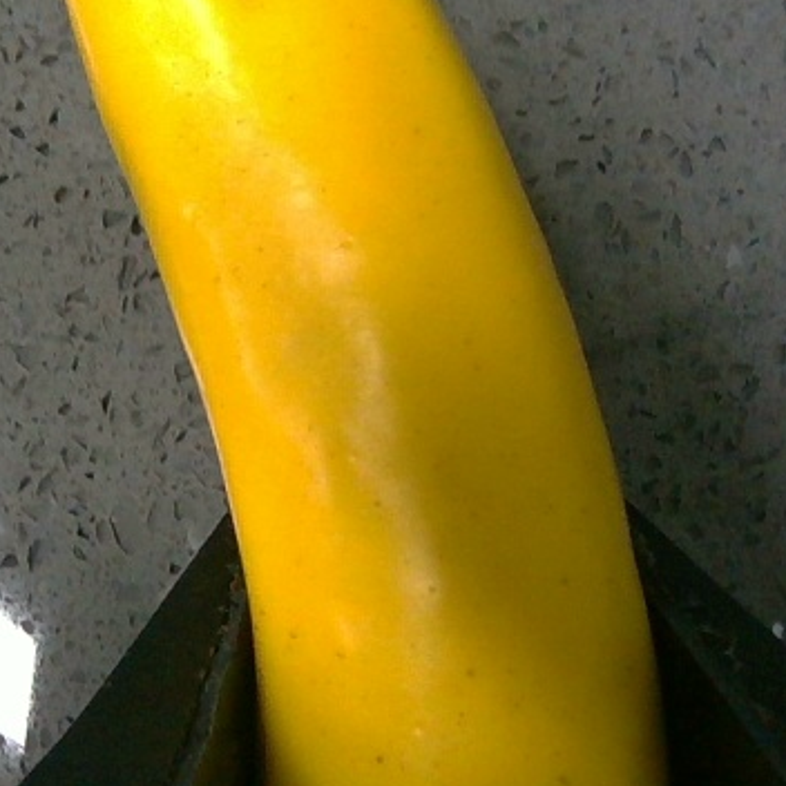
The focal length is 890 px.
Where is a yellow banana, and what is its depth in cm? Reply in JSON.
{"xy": [458, 691], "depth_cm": 6.6}
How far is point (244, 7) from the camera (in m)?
0.07
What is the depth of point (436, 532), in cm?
6.8
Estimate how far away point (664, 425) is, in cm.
11.4
